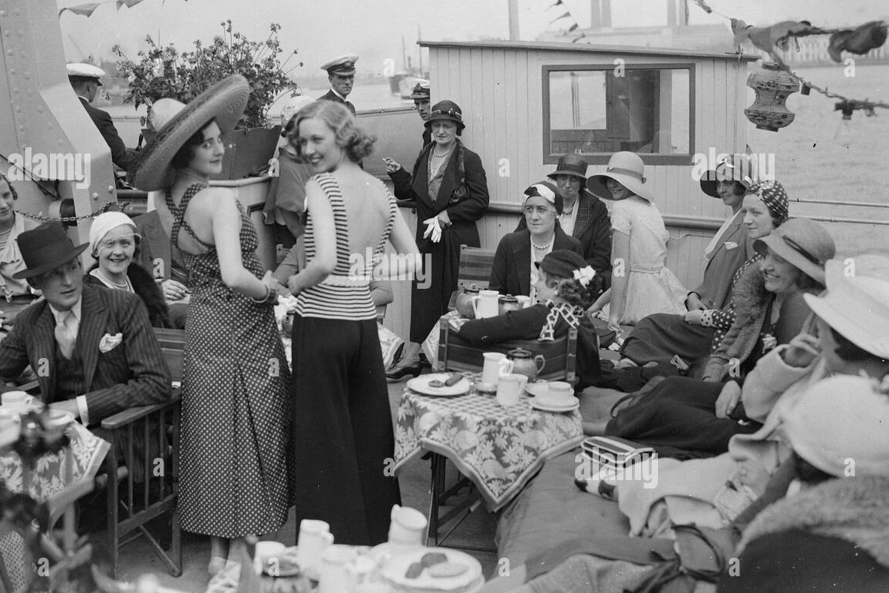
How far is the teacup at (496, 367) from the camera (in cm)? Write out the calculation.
Endpoints: (493, 352), (493, 387)
Real size ≈ 16.2 cm
Apparent size = 387 − 352 = 35 px
Focal length ≈ 990 px
Distance from the camera = focal length × real size ÷ apparent size = 990 × 16.2 ÷ 35 = 458.2 cm
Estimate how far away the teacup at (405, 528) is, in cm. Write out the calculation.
Endpoints: (407, 506), (407, 546)
Real size ≈ 11.9 cm
Apparent size = 546 − 506 = 40 px
Distance from the camera = focal length × real size ÷ apparent size = 990 × 11.9 ÷ 40 = 294.5 cm
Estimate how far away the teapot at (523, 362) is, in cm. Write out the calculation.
Endpoints: (507, 354), (541, 369)
Real size ≈ 17.8 cm
Apparent size = √((541 − 507)² + (369 − 354)²) = 37 px
Distance from the camera = focal length × real size ÷ apparent size = 990 × 17.8 ÷ 37 = 476.3 cm
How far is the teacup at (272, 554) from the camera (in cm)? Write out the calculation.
Endpoints: (259, 541), (259, 573)
Real size ≈ 9.0 cm
Apparent size = 573 − 541 = 32 px
Distance from the camera = focal length × real size ÷ apparent size = 990 × 9.0 ÷ 32 = 278.4 cm
